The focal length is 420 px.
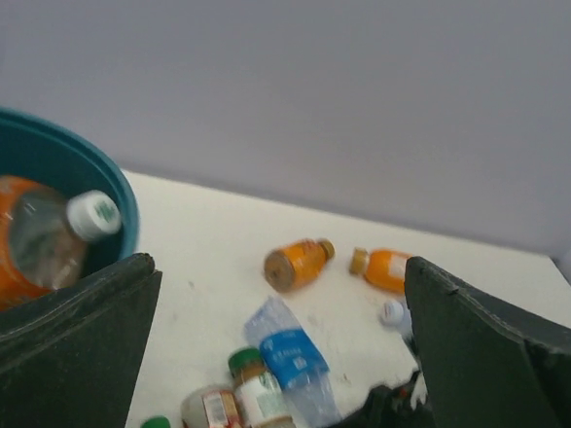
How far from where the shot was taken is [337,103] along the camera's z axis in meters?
0.68

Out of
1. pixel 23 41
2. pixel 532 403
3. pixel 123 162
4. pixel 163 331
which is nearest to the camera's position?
pixel 532 403

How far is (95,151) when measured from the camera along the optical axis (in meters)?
0.31

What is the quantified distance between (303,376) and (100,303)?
1.375ft

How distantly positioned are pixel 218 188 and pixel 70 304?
685 millimetres

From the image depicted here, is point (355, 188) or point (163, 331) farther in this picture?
point (355, 188)

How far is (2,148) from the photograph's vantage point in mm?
327

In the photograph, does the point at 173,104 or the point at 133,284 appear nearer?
the point at 133,284

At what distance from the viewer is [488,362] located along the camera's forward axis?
0.08 meters

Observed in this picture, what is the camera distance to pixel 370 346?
603mm

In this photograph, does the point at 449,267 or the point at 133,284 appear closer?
the point at 133,284

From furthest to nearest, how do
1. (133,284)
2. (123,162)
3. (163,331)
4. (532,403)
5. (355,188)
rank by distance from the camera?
(355,188), (123,162), (163,331), (133,284), (532,403)

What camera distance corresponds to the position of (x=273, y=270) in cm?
62.2

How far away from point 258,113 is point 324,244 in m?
0.23

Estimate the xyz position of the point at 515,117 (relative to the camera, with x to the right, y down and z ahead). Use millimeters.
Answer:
(396, -167, 712)

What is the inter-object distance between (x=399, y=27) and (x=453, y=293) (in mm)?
590

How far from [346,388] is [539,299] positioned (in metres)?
0.51

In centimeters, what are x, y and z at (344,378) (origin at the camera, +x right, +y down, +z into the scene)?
(7.8, 21.7, 55.0)

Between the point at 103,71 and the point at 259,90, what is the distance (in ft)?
0.75

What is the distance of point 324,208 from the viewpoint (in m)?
0.82

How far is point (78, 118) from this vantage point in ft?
2.18

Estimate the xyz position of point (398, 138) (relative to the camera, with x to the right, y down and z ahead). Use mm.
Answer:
(196, -131, 727)

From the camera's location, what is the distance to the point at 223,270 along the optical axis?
628 millimetres
